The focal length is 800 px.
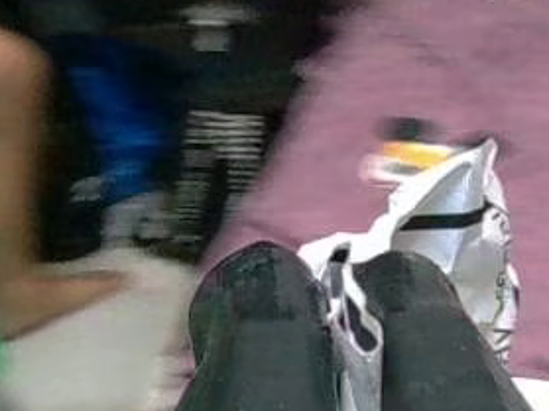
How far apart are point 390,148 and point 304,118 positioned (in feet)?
0.425

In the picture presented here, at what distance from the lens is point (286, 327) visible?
0.239 feet

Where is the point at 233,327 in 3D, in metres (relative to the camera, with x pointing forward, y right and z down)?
(0.074, -0.004, 0.011)

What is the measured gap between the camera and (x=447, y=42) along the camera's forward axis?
3.232 feet

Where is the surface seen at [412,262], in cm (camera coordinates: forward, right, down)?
(8.5, 1.5, 0.6)

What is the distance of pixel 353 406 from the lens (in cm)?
7.2

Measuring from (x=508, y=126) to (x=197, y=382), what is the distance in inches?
31.01

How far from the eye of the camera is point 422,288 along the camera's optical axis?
8.0 centimetres

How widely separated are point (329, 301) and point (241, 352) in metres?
0.015

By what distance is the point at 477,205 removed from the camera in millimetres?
108

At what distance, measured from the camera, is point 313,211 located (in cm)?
76.3

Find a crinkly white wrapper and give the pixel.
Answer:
(443, 246)

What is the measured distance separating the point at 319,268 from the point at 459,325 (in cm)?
2.2

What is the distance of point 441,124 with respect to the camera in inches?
33.31

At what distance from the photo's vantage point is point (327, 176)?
811 millimetres
